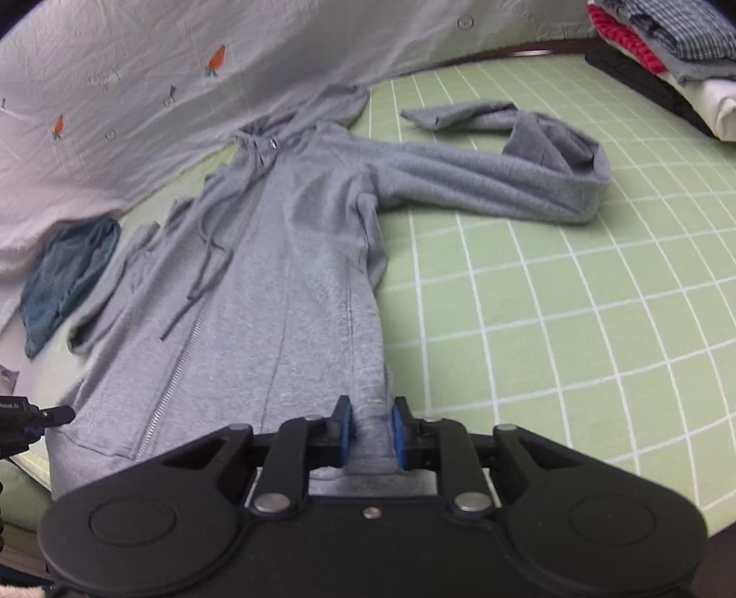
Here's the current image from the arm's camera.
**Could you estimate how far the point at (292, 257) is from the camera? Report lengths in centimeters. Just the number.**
26.3

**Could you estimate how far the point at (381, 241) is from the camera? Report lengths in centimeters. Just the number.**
25.9

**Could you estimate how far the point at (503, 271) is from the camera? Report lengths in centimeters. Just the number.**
21.9

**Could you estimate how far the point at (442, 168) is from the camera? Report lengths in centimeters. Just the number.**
25.8

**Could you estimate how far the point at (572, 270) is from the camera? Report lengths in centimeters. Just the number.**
20.0

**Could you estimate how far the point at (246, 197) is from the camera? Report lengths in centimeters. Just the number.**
37.4

